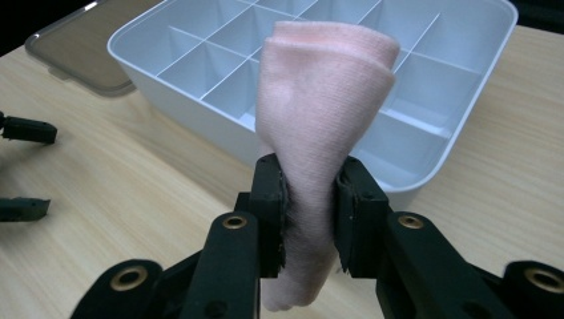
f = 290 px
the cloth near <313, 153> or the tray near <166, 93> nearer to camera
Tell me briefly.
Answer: Looks like the cloth.
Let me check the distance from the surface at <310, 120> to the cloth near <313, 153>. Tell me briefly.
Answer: Roughly 1.0 centimetres in a straight line.
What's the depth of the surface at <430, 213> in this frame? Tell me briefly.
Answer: Estimated at 23.1 centimetres.
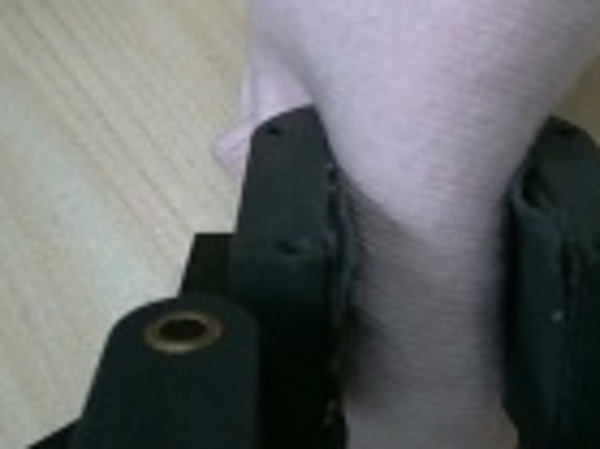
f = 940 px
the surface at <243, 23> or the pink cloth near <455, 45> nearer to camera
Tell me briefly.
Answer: Looks like the pink cloth near <455, 45>.
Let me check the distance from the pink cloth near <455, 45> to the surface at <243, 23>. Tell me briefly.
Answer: Roughly 6.8 centimetres in a straight line.
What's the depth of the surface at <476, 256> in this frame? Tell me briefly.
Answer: Estimated at 8.5 centimetres.
